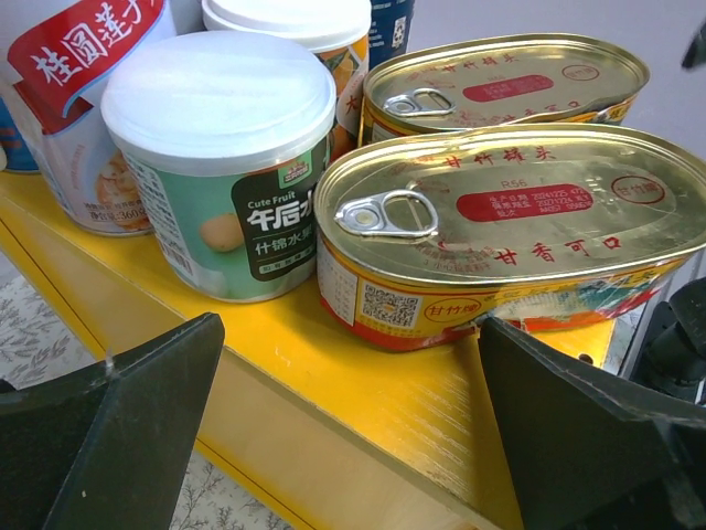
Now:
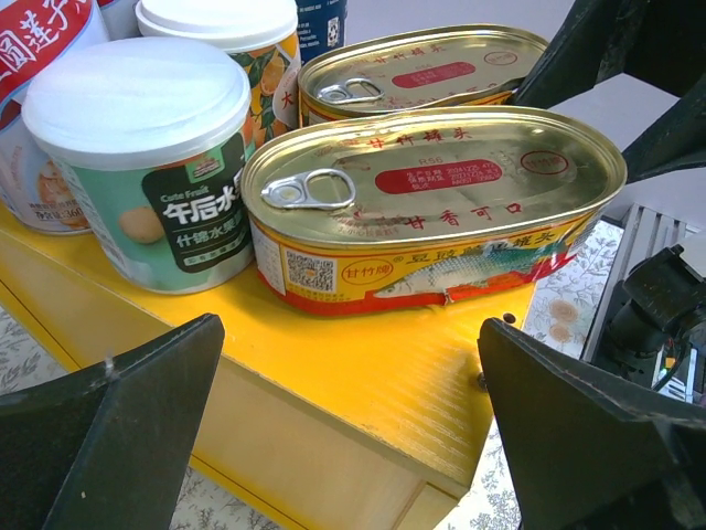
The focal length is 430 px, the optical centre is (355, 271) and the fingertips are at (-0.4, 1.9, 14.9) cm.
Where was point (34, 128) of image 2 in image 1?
[117, 129]
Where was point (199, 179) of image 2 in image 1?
[288, 184]
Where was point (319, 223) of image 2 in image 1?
[401, 253]
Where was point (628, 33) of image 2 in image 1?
out of view
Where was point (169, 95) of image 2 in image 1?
[258, 95]
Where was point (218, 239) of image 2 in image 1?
[295, 245]
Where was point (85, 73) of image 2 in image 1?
[163, 70]
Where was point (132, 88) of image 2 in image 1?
[220, 88]
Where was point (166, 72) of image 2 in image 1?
[250, 70]
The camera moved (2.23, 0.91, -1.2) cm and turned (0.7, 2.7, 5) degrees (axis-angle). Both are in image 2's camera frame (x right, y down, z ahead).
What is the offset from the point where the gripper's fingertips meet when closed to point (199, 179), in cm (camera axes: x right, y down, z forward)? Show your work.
In image 1: (288, 184)
Lens distortion: small
Without the rotation = (288, 184) rotated by (-0.7, -2.7, -5) degrees = (260, 196)
Shift in x = 260 - 199 = 61 px
Pixels from centre = 260 - 355 = -95 px
Depth = (focal length * move right - pixels from centre * move ahead) / shift = (430 * 2.23 - (-95) * (-1.2)) / 61 = (958.9 - 114) / 61 = 844.9 / 61 = 13.9 cm
Right of the camera = (x - centre x) * depth / focal length = (199 - 355) * 13.9 / 430 = -5.0 cm
Down from the camera = (y - centre y) * depth / focal length = (179 - 271) * 13.9 / 430 = -3.0 cm
From the fingertips = (right, down, depth) - fingertips = (-5.0, -3.0, 13.9) - (-0.4, 1.9, 14.9) = (-4.6, -4.9, -1.0) cm
If I closed now, would that point be between the fingertips? no
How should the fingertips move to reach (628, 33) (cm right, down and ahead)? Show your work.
In image 1: out of view, so can't triangulate
Depth by eye: about 21.3 cm
Right of the camera: about 13.7 cm
Down from the camera: about -12.0 cm
From the fingertips = (right, down, depth) - fingertips = (13.7, -12.0, 21.3) - (-0.4, 1.9, 14.9) = (14.1, -13.9, 6.4) cm
If I closed now, would that point be between the fingertips? no
